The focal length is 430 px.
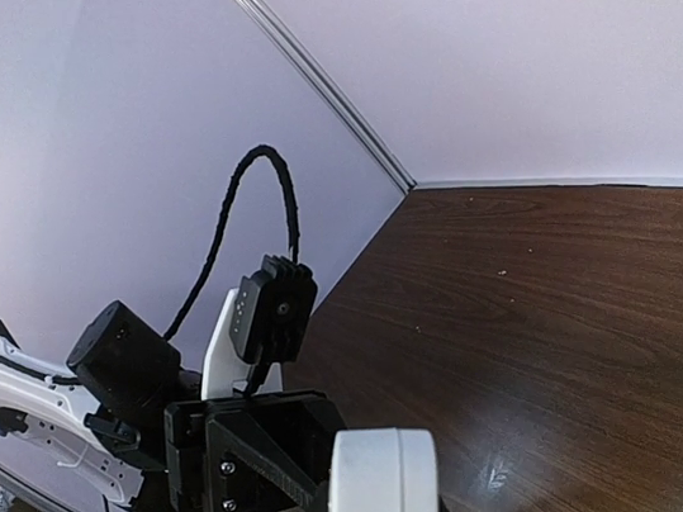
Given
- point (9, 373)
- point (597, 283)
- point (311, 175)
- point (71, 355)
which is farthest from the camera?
point (311, 175)

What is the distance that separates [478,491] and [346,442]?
14.15 inches

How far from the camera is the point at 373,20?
62.6 centimetres

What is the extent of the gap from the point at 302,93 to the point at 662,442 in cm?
83.3

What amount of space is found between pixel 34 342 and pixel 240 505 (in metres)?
0.662

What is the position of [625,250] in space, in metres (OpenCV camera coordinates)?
(0.329, -0.009, 0.425)

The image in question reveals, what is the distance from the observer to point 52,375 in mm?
324

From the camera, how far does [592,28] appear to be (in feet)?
1.268

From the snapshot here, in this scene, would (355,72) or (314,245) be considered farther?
(314,245)

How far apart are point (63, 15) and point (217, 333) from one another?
0.753m

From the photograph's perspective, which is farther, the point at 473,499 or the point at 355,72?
the point at 355,72

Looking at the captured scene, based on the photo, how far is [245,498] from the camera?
0.617 feet

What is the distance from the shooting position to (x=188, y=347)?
0.761m

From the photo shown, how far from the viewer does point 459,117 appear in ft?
2.213

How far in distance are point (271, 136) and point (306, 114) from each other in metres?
0.088

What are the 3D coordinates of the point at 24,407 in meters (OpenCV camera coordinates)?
(-0.308, 0.141, 0.319)

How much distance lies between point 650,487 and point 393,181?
80.5 cm

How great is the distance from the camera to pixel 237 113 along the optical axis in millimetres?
780

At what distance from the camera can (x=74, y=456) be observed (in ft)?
1.409

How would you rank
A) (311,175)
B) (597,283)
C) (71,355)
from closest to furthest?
(71,355) < (597,283) < (311,175)

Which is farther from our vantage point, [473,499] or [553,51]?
[553,51]

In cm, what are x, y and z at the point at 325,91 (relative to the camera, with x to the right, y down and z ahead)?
(-3.7, -34.0, 85.0)

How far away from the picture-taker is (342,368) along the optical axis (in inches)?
25.08
